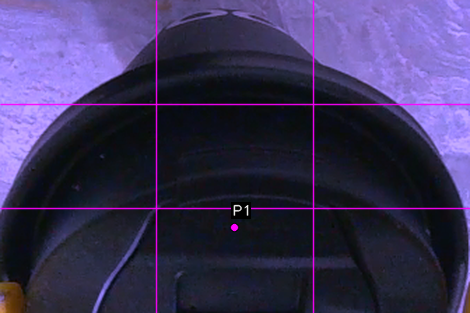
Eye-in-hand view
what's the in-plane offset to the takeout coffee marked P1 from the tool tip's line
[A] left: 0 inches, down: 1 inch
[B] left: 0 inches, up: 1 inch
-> B
